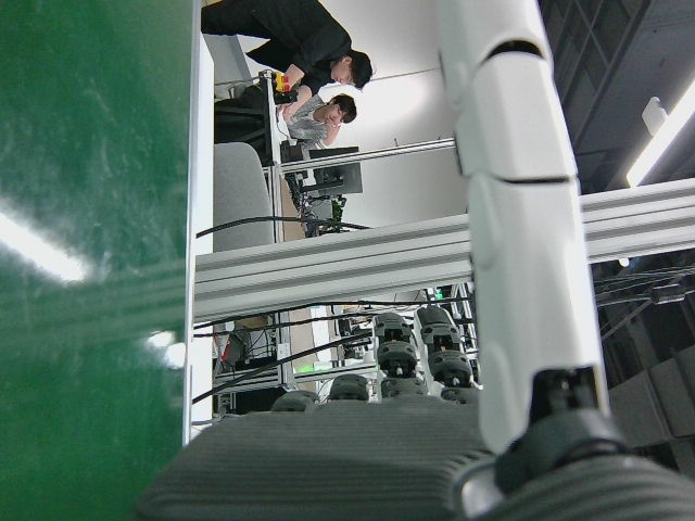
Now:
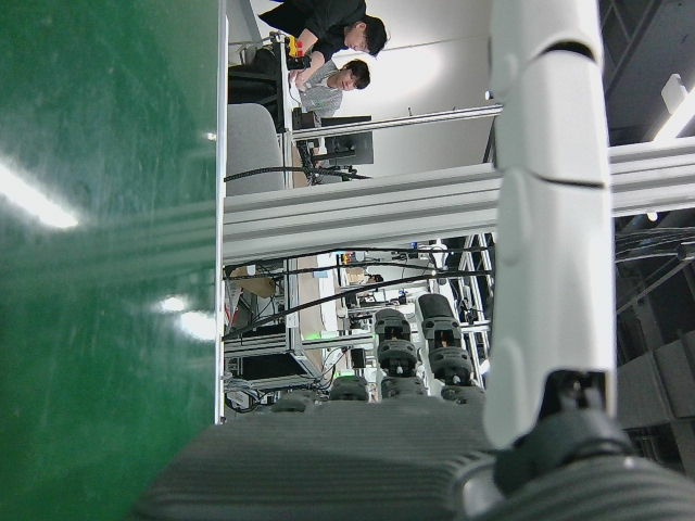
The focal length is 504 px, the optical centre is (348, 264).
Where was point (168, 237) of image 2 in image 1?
[137, 323]
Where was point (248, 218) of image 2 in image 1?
[228, 275]
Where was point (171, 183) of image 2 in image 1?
[140, 268]
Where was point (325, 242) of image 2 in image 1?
[305, 297]
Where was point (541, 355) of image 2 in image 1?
on the gripper
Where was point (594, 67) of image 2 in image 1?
moved
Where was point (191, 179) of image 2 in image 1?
[163, 257]
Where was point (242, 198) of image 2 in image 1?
[222, 254]
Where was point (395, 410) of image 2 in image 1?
on the gripper
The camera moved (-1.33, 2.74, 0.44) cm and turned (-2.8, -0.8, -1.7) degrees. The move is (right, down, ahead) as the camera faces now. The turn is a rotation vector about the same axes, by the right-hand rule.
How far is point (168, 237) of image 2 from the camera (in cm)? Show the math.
Match in image 1: (137, 323)
Lens distortion: small
Without the rotation = (137, 323) rotated by (2.8, 0.8, 1.7) degrees = (145, 292)
Shift in y = 292 - 237 = 55 px
Pixels from centre = 292 - 264 = 28 px
Depth = (focal length * move down - pixels from centre * move ahead) / shift = (504 * 2.74 - 28 * 0.44) / 55 = (1380.96 - 12.32) / 55 = 1368.64 / 55 = 24.9 cm
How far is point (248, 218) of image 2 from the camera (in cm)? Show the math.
Match in image 1: (228, 275)
Lens distortion: small
Without the rotation = (228, 275) rotated by (2.8, 0.8, 1.7) degrees = (235, 247)
Shift in y = 247 - 218 = 29 px
Pixels from centre = 247 - 264 = -17 px
Depth = (focal length * move down - pixels from centre * move ahead) / shift = (504 * 2.74 - (-17) * 0.44) / 29 = (1380.96 - (-7.48)) / 29 = 1388.44 / 29 = 47.9 cm
